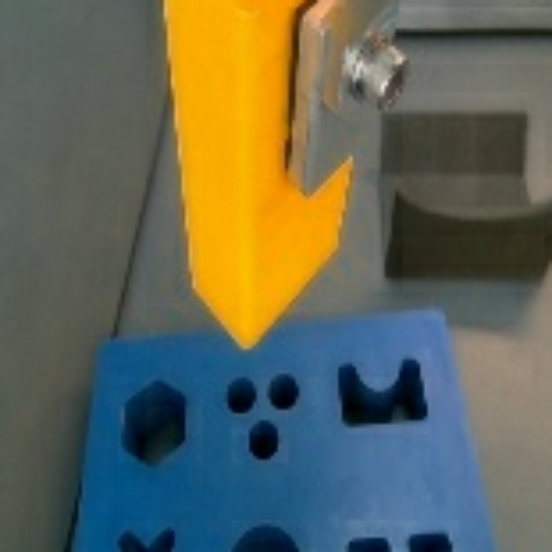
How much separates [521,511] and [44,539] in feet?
0.985

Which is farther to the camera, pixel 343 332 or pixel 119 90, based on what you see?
pixel 119 90

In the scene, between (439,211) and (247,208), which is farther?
(439,211)

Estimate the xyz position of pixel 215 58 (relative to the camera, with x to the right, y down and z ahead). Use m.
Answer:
(-0.013, -0.036, 0.120)

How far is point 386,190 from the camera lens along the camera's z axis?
1.562 ft

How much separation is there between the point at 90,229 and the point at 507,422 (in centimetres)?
32.2

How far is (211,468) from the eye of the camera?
1.087ft

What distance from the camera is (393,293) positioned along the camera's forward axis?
0.437 m

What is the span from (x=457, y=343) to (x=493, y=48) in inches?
10.48

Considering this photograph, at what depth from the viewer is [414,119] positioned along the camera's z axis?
1.545ft

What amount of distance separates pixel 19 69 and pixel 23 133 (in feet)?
0.144

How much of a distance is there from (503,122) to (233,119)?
40.0 centimetres

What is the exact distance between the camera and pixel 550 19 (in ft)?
1.806

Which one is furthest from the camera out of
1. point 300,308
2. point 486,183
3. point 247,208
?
point 486,183

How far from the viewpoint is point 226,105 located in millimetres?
125

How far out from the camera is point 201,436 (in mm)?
340

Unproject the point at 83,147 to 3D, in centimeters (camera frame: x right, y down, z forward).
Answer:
(-15.8, -7.9, 44.8)

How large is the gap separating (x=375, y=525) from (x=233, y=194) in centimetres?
21.8

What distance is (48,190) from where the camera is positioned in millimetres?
412

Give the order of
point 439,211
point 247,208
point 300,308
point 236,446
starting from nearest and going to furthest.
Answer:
point 247,208
point 236,446
point 439,211
point 300,308

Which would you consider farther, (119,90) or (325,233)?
(119,90)

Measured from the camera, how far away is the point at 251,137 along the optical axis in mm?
129

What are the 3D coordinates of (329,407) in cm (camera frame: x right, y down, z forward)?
(3.2, 6.0, 34.5)
